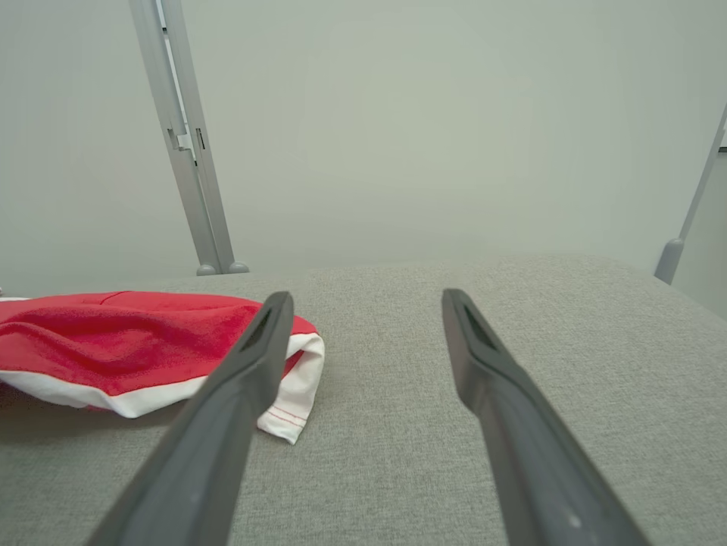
Prompt: Find which of the spot at (354, 236) and the spot at (625, 327) lies farther from the camera.
Response: the spot at (354, 236)

Prompt: Find which of the spot at (599, 400) and the spot at (167, 454) lies farther from the camera.
Response: the spot at (599, 400)

Prompt: Find which of the spot at (43, 453) and the spot at (465, 202) lies farther from the camera.
Response: the spot at (465, 202)

Prompt: what depth is the spot at (519, 243) at
Response: approximately 780 millimeters

Prompt: How far apart, point to point, are the spot at (167, 454) and the spot at (625, 327)?
Response: approximately 382 millimeters

Prompt: What's the straight distance from the spot at (465, 202) over to the spot at (43, 453)?
Response: approximately 693 millimeters

